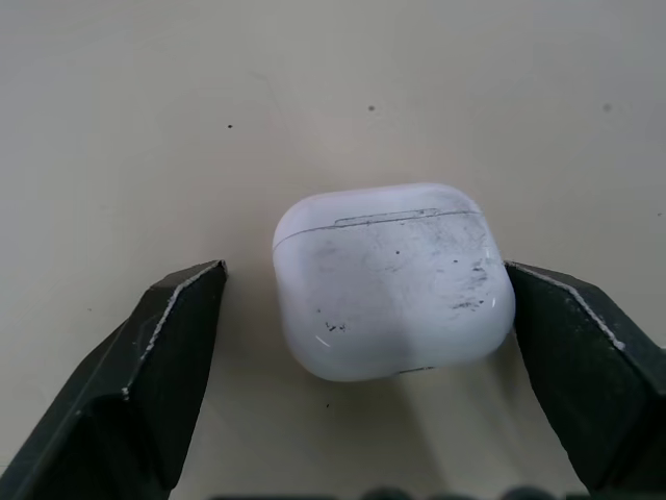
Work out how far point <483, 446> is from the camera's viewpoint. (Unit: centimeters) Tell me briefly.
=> Point <483, 446> is at a depth of 9.0 cm.
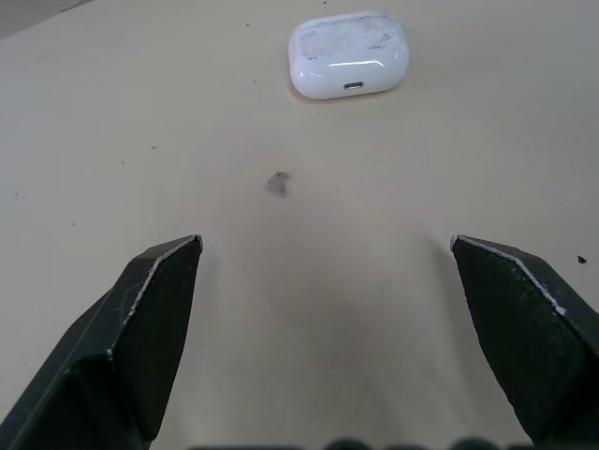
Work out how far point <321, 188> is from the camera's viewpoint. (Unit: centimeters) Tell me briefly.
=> Point <321, 188> is at a depth of 13.3 cm.
